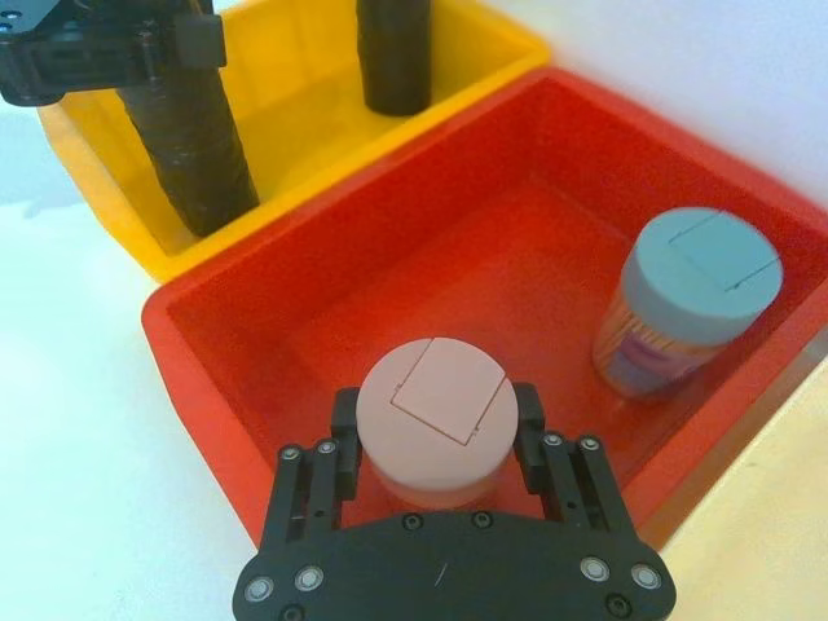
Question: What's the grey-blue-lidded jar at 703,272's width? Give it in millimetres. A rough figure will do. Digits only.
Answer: 47

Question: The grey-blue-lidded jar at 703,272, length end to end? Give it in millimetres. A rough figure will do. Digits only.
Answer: 89

